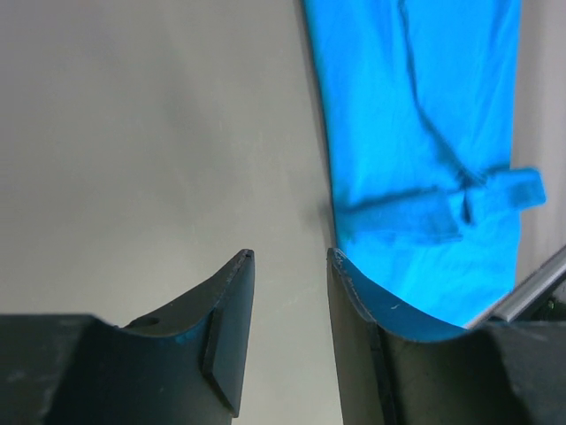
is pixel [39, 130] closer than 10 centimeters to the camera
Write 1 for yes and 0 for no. 0
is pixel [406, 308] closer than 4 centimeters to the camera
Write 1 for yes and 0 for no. 0
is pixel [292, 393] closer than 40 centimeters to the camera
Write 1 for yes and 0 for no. 1
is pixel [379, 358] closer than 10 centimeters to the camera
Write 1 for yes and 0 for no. 1
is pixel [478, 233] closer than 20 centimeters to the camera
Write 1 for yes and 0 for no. 0
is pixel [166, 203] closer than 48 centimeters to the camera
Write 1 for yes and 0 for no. 1
